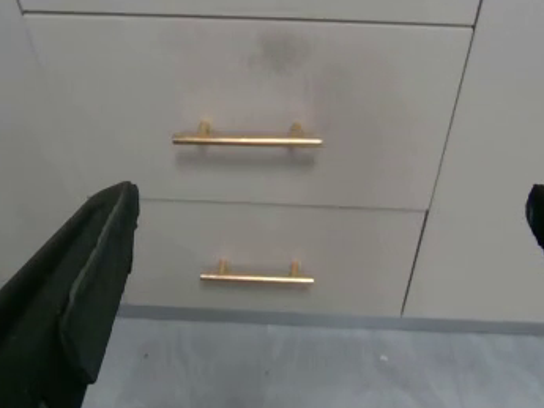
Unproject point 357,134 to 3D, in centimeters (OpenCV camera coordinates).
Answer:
(9.2, -7.5, 55.7)

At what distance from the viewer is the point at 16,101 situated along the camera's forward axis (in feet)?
1.830

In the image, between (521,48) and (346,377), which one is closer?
(521,48)

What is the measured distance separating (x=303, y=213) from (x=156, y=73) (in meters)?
0.245

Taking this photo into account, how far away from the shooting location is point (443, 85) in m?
0.506

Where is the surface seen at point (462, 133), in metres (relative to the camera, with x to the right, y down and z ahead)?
(0.204, -0.076, 0.546)

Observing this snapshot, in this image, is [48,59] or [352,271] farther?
[352,271]

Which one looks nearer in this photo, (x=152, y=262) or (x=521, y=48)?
(x=521, y=48)

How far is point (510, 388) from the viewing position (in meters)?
0.730

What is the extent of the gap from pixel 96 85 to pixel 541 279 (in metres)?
0.630

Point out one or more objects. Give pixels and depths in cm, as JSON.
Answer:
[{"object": "drawer handle", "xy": [246, 139], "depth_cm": 54.9}]

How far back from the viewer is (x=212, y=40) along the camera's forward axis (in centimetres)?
49.0

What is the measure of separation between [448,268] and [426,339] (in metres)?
0.152

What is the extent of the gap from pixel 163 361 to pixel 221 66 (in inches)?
18.87

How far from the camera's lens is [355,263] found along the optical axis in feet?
2.333

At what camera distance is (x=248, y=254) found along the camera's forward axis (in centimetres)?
71.2

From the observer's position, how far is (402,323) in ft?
2.678

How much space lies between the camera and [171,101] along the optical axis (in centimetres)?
54.3
